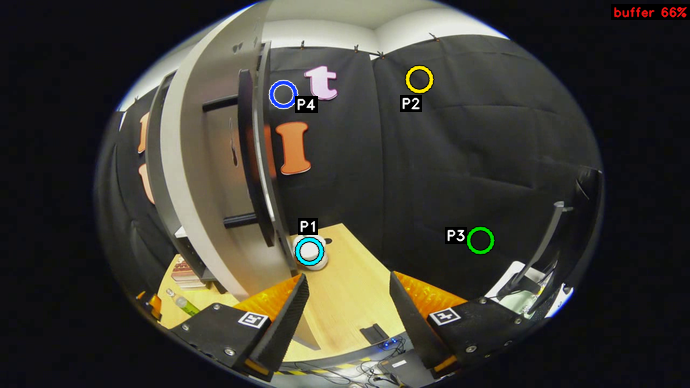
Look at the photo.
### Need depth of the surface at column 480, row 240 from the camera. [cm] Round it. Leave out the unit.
55

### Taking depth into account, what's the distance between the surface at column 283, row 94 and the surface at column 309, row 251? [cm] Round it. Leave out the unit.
77

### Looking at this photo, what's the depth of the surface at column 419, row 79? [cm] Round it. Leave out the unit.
57

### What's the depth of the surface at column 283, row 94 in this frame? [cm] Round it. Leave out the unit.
61

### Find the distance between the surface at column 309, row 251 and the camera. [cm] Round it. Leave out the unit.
58

